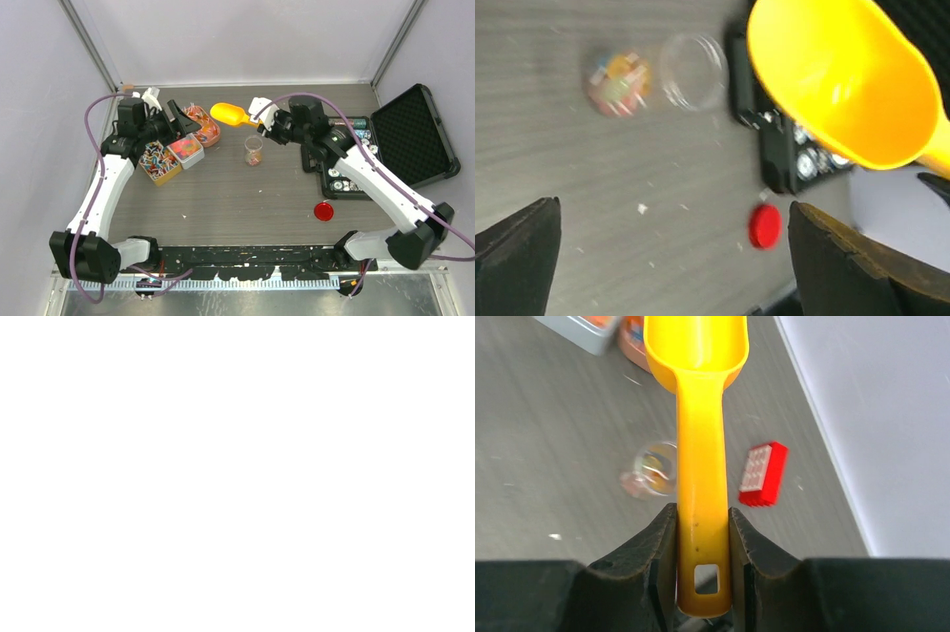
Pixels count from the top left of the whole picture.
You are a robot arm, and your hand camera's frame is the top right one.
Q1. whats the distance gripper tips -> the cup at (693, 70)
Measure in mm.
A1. 236 mm

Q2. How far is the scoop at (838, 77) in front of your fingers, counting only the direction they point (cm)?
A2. 9.3 cm

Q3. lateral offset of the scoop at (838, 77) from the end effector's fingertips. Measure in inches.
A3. right by 3.2 in

